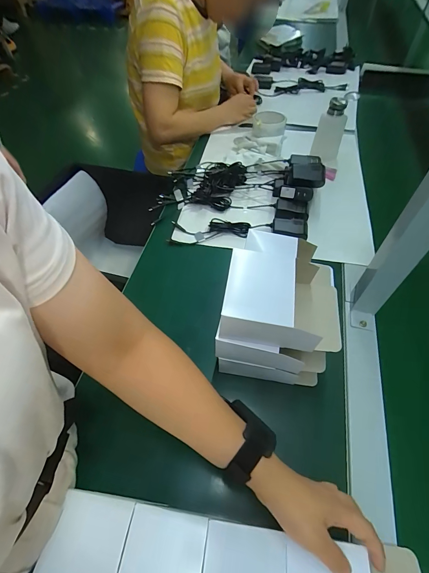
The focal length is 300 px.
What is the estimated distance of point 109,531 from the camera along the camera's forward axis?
0.990 feet

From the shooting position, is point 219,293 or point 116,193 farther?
point 116,193

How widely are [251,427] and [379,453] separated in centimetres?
30.3

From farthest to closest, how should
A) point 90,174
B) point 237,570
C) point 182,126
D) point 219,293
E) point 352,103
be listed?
point 90,174
point 182,126
point 352,103
point 219,293
point 237,570

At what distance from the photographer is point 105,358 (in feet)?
0.928

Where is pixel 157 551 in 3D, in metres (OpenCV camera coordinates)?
(-0.058, 0.269, 0.294)

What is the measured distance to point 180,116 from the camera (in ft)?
2.711

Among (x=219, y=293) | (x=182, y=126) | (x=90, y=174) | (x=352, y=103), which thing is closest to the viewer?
(x=219, y=293)

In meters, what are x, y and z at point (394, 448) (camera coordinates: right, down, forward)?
(0.411, 0.371, 0.670)

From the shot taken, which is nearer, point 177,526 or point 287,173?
point 177,526

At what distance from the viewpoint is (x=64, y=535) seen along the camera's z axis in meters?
0.298

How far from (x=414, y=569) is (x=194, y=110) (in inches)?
39.94

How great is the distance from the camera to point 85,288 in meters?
0.267

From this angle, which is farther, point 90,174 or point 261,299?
point 90,174

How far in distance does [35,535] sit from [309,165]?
0.710 meters

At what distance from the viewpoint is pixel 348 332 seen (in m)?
0.507

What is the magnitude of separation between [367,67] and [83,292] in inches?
52.46

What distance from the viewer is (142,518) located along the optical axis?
0.310 meters

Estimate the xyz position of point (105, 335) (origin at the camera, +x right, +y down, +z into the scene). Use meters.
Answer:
(-0.103, 0.046, 0.278)

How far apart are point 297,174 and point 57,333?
567mm

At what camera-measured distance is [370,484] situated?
1.556 feet

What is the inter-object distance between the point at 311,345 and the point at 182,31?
2.593ft

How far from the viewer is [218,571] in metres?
0.285
